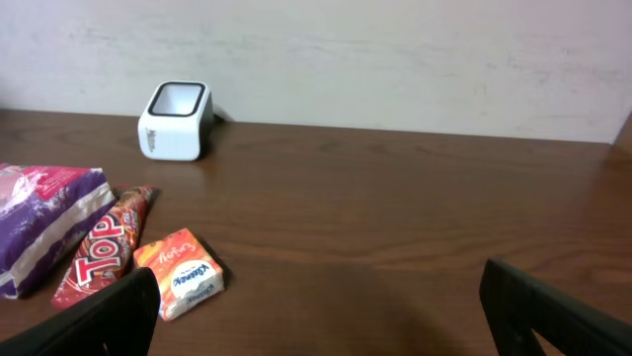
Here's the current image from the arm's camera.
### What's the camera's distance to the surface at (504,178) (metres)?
0.478 metres.

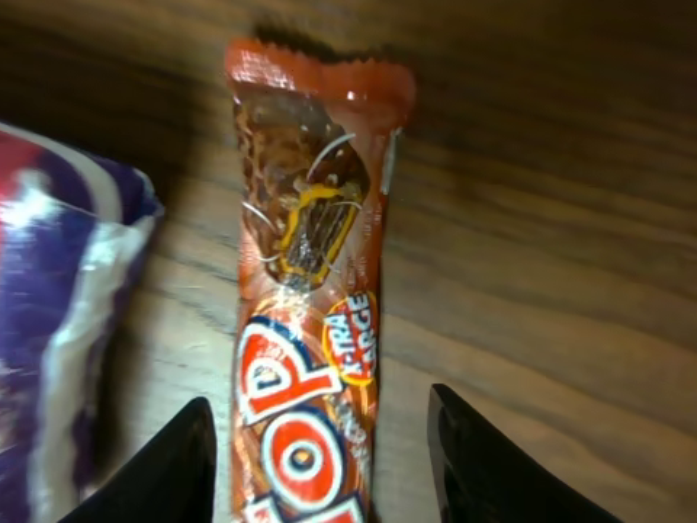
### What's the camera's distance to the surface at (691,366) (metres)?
0.152 metres.

